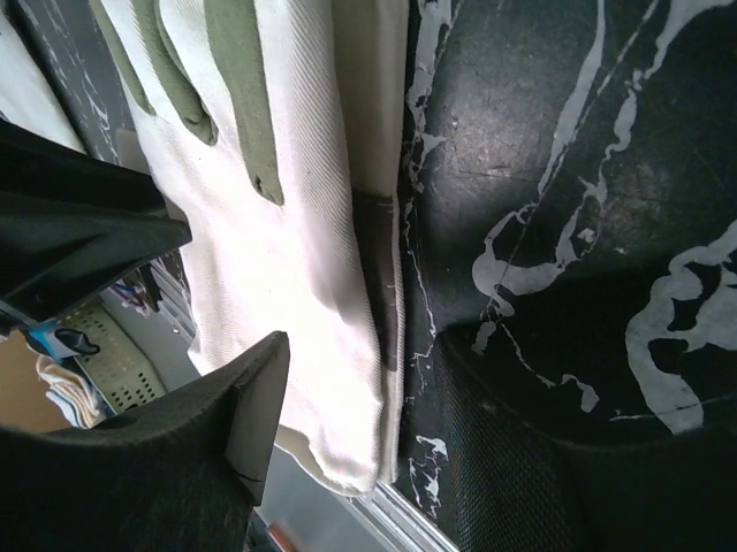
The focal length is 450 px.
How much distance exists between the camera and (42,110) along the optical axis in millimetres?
352

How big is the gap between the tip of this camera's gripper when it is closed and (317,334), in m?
0.038

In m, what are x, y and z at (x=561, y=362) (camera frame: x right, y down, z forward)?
(0.051, 0.022, 0.118)

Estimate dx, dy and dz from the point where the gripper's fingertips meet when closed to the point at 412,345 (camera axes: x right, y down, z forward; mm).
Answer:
(18, 4, 16)

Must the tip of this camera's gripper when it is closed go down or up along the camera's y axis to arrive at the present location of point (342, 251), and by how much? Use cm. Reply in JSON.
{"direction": "up", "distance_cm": 2.8}

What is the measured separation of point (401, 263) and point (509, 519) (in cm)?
8.7

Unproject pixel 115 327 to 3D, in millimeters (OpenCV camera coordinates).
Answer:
(-438, 80, 774)

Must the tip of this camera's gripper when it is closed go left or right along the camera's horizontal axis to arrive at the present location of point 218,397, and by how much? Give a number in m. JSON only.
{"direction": "left", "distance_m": 0.027}

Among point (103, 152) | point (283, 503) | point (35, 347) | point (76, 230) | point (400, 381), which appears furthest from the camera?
point (35, 347)

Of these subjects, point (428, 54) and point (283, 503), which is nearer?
point (428, 54)

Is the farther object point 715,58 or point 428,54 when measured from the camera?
point 428,54

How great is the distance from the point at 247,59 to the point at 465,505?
0.375ft

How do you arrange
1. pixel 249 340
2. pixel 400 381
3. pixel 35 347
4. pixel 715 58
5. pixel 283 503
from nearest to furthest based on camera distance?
pixel 715 58, pixel 400 381, pixel 249 340, pixel 283 503, pixel 35 347

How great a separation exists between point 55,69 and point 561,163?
0.351 meters

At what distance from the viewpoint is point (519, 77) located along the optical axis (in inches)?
3.48

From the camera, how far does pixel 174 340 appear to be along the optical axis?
0.491 m

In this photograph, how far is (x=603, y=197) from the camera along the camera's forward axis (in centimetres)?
8.8

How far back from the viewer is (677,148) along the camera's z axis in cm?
7.5

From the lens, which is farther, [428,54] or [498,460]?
[428,54]

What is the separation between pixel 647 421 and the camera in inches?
4.26

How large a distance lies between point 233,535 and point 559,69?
108 millimetres

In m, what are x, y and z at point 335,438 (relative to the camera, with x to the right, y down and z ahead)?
(-0.016, 0.076, 0.216)

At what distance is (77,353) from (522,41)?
30.74 inches

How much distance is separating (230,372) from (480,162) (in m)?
0.075

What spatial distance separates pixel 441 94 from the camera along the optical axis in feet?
0.337

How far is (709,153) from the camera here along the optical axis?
0.073m

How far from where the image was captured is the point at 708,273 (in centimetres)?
8.2
